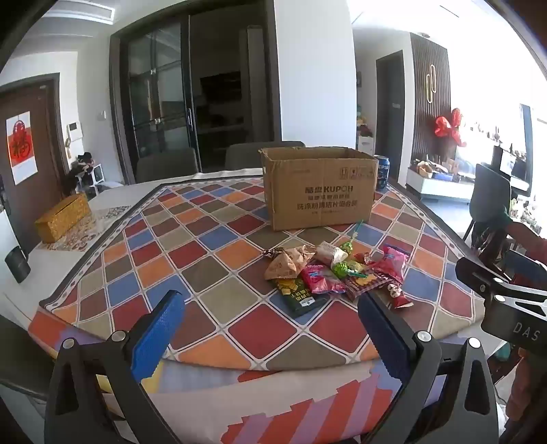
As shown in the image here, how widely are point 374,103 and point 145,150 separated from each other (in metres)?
3.572

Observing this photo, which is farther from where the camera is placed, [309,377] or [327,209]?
[327,209]

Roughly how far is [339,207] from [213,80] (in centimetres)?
189.5

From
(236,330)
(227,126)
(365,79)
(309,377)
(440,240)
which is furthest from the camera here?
(365,79)

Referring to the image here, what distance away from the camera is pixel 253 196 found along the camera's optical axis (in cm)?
61.6

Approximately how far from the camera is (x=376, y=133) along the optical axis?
3.056 meters

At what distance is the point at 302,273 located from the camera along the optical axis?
1.011ft

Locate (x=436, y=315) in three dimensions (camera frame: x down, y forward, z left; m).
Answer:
(0.121, 0.217, -0.241)

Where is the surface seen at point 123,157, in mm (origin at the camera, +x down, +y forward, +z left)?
(-722, 1573, 1424)

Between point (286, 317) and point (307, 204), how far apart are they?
0.753ft

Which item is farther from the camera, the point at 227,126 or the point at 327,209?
the point at 227,126

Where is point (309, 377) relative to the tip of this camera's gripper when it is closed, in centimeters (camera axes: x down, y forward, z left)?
(12.3, 5.6, -4.3)

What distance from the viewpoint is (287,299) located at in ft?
0.914

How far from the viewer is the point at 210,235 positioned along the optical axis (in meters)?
0.446

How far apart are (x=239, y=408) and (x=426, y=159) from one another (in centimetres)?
293.6

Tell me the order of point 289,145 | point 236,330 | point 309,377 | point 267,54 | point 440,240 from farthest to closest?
point 267,54 → point 289,145 → point 440,240 → point 236,330 → point 309,377

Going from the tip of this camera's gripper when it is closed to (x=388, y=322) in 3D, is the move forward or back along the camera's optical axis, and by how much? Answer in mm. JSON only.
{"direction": "back", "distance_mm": 57}

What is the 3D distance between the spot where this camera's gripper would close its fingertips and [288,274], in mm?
162

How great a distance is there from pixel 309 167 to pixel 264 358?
1.044 feet

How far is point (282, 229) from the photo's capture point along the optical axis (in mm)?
436

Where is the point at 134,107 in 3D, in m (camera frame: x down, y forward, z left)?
(-1.178, 1.415, 1.285)

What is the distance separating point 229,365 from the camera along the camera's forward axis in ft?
0.659

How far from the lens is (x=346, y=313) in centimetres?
25.9

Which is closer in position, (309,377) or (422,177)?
(309,377)

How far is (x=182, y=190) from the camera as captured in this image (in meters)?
0.721

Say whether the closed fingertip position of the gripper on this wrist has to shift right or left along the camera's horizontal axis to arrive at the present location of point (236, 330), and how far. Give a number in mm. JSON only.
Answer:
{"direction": "left", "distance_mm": 44}

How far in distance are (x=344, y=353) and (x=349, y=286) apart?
4.17 inches
